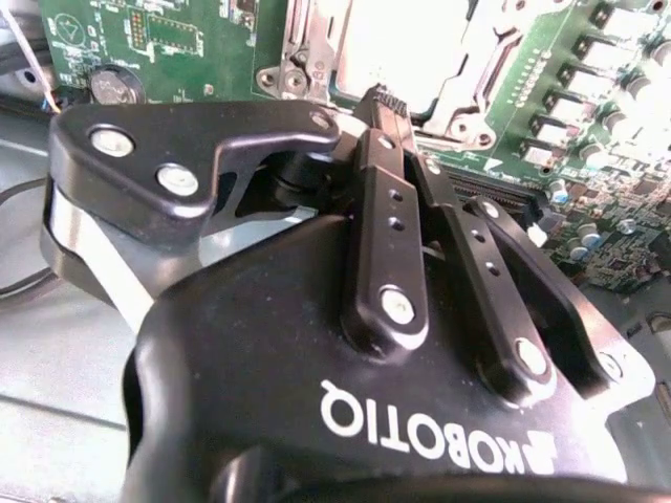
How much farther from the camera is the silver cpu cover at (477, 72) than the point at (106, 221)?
8.3 cm more distance.
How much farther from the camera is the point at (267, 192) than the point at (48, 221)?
2.8 cm more distance.
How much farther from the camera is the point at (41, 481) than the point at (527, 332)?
4.1 cm more distance.
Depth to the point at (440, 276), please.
Maybe 8.5 cm.
